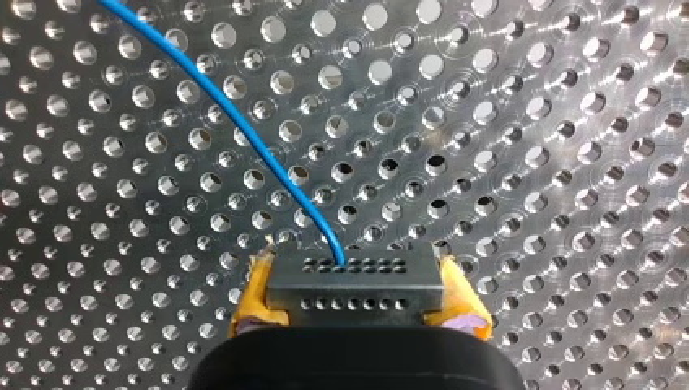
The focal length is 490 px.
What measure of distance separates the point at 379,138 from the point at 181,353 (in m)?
0.16

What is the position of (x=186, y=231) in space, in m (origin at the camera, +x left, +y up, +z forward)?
(0.076, -0.011, 0.233)

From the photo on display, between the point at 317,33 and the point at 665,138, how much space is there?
142mm

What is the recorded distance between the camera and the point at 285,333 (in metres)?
0.08

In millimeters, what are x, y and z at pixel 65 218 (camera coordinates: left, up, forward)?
(135, -5, 236)

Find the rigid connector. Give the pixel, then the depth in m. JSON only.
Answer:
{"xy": [355, 277], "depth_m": 0.117}

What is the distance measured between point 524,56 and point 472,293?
10.8 centimetres

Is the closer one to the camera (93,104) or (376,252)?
(376,252)

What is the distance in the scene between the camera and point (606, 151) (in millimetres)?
197

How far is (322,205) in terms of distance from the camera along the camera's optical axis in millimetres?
219

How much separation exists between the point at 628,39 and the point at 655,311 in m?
0.12

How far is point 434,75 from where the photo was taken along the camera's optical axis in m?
0.19

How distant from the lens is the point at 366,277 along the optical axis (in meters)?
0.12

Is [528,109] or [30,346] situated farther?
[30,346]

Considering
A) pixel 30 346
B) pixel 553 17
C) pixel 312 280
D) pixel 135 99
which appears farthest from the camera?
pixel 30 346

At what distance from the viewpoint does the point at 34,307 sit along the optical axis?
0.853ft

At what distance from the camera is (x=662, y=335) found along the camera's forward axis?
0.748ft

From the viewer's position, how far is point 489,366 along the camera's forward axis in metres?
0.08
